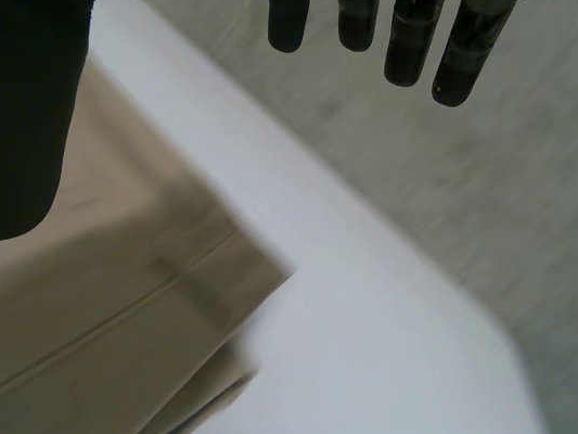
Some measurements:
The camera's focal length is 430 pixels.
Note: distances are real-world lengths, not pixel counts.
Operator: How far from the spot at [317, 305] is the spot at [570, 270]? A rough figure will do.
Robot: Going straight from the spot at [570, 270] to the spot at [317, 305] covers 475 millimetres.
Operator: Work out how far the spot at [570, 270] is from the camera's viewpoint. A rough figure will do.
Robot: The spot at [570, 270] is at a depth of 633 millimetres.
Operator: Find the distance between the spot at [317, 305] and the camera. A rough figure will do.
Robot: From where the picture was taken, the spot at [317, 305] is about 355 millimetres away.
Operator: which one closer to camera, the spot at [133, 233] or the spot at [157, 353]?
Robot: Comparing the spot at [133, 233] with the spot at [157, 353], the nearer to the camera is the spot at [157, 353].
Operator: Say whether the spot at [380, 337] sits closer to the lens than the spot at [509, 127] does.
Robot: Yep
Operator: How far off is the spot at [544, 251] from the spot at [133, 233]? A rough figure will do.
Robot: Going straight from the spot at [133, 233] to the spot at [544, 251] covers 598 millimetres.
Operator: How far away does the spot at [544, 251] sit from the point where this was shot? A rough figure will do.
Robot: The distance from the camera to the spot at [544, 251] comes out to 635 millimetres.
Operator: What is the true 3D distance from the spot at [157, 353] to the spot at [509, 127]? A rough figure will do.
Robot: The actual distance between the spot at [157, 353] and the spot at [509, 127] is close to 570 millimetres.
